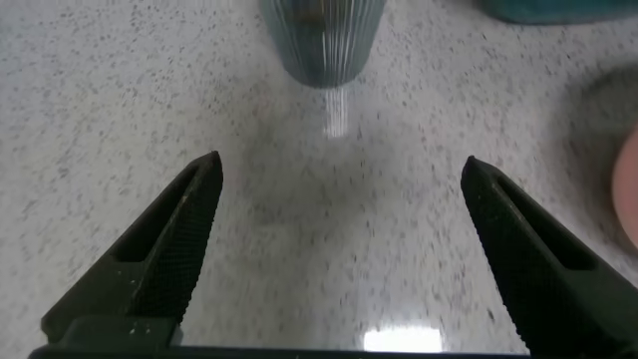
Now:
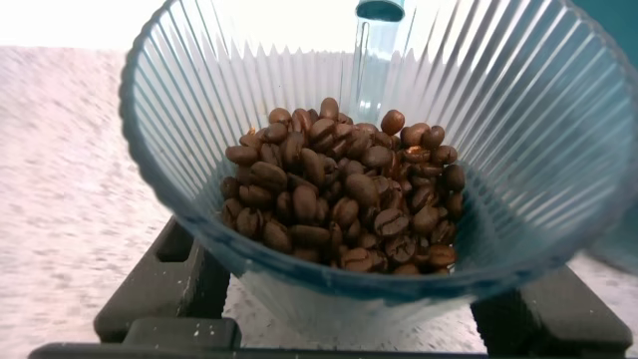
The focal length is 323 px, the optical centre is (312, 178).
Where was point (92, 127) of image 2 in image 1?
out of view
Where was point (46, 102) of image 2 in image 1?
out of view
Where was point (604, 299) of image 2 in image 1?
[497, 46]
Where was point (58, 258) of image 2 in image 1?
[123, 79]
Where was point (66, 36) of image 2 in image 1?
out of view
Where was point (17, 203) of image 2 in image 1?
[73, 48]
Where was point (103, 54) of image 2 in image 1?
out of view
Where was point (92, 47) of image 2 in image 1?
out of view
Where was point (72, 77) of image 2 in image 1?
out of view
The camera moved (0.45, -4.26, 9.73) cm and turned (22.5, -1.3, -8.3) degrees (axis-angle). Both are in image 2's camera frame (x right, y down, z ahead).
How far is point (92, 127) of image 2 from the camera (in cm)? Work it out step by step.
Match in image 1: out of view, so can't triangulate
Depth by eye ~ 24.6 cm
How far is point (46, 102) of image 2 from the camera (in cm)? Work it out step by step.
Match in image 1: out of view, so can't triangulate
Depth by eye ~ 26.1 cm
